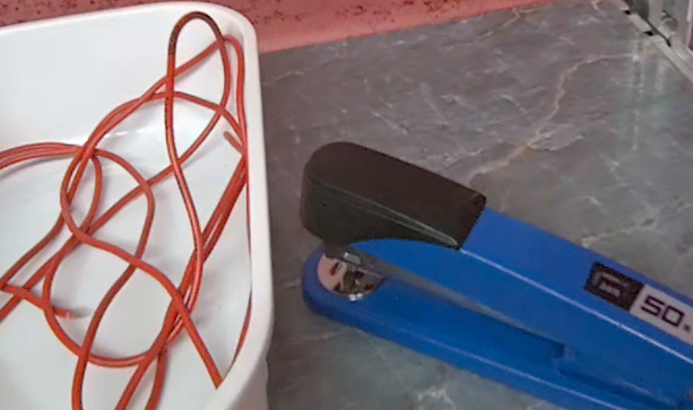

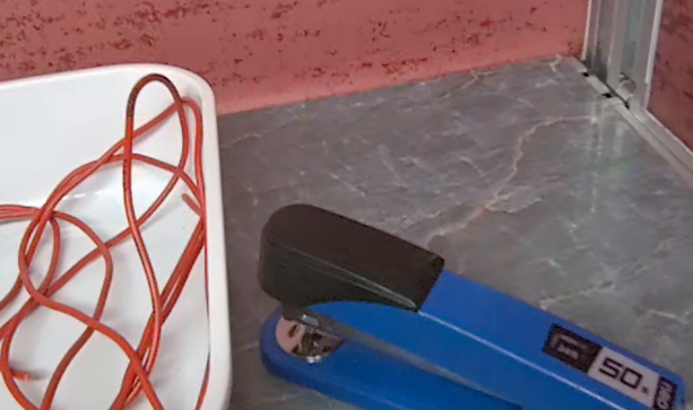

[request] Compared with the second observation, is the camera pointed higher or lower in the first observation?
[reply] lower
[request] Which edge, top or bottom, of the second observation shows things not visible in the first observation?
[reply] top
